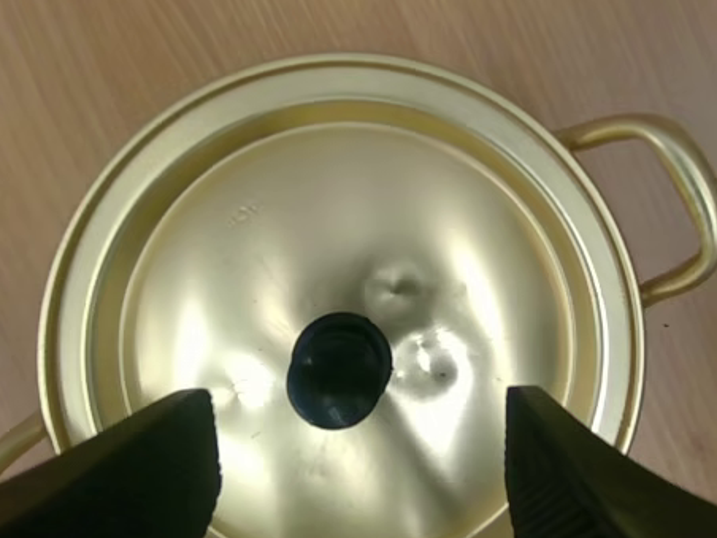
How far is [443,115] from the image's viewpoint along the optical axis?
0.176 meters

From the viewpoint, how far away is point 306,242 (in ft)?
0.583

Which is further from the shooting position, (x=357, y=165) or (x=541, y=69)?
(x=541, y=69)

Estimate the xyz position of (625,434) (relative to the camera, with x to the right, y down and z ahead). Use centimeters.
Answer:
(7.7, 4.8, 17.2)

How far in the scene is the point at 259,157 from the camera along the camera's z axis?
178mm

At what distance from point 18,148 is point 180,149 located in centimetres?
10.6

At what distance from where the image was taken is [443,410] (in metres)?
0.176

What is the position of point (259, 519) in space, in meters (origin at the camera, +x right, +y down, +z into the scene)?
(-0.028, 0.071, 0.181)

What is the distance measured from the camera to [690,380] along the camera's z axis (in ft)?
0.782

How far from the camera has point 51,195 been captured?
0.248m

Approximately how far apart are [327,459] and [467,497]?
0.136ft

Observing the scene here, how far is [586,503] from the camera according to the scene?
0.234 ft

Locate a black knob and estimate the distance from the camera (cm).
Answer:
(340, 370), 15.2 cm

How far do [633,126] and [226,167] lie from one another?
0.113m

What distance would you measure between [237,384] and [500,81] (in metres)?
0.150

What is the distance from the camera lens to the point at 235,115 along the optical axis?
178mm

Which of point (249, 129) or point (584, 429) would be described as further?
point (249, 129)

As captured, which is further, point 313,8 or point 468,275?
point 313,8
